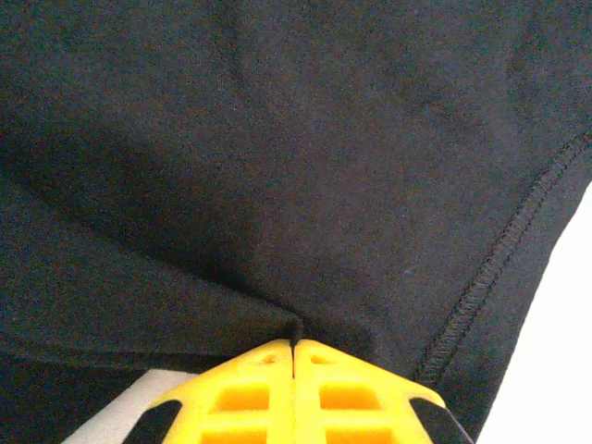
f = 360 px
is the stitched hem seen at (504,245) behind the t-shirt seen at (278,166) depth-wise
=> Yes
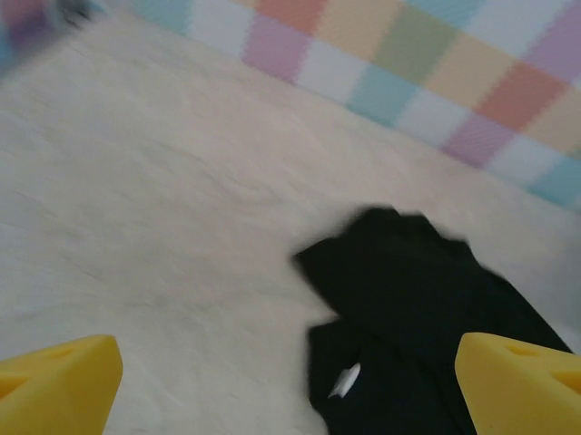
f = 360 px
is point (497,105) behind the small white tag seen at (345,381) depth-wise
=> Yes
